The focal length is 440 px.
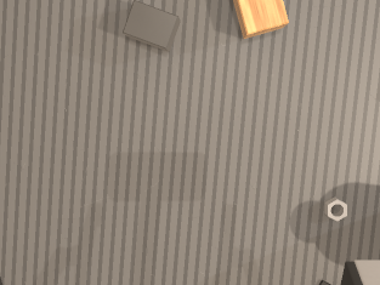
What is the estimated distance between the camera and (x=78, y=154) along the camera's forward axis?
0.372 meters

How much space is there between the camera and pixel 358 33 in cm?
35.2

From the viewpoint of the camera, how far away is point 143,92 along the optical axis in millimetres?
364

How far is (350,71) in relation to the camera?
1.167 ft

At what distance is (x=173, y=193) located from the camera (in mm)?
373

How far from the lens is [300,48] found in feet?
1.165

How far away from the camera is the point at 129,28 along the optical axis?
332 millimetres

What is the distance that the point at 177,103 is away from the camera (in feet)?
1.195

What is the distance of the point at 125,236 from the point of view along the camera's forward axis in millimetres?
379
